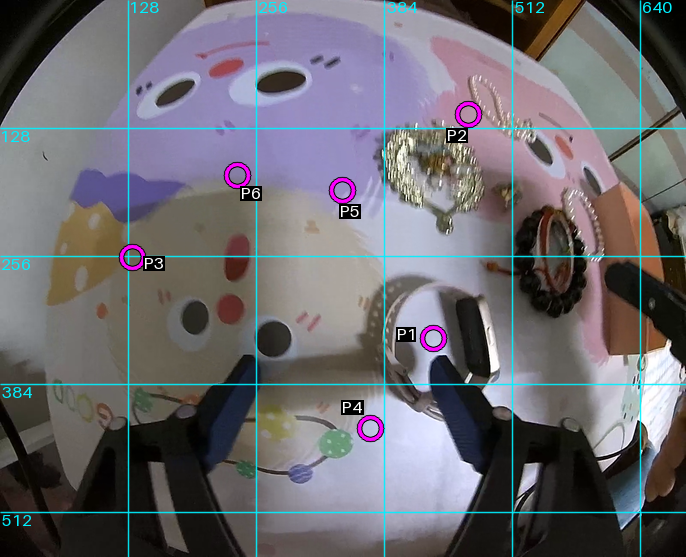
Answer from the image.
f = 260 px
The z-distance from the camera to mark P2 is 170mm.
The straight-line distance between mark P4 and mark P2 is 247mm.
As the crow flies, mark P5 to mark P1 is 97mm.
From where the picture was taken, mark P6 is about 140mm away.
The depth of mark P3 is 125mm.
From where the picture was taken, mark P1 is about 135mm away.
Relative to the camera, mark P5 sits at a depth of 144mm.
